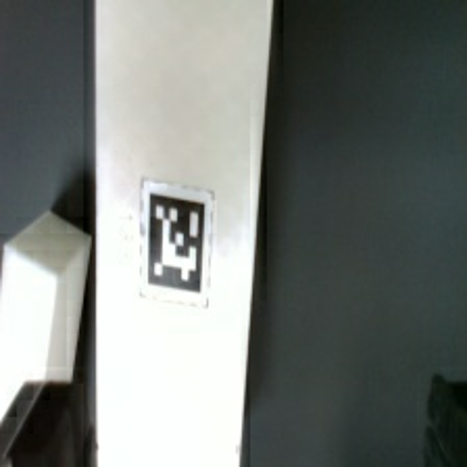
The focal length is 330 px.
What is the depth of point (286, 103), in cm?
14.4
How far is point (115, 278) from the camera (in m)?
0.125
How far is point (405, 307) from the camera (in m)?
0.158
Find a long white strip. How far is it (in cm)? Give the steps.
Position in the image: (182, 84)
Endpoints: (99, 233), (253, 233)
Apparent span = 253 - 99 = 154 px
True span: about 5.7 cm
Depth = focal length * true span / apparent span = 330 * 5.7 / 154 = 12.2 cm
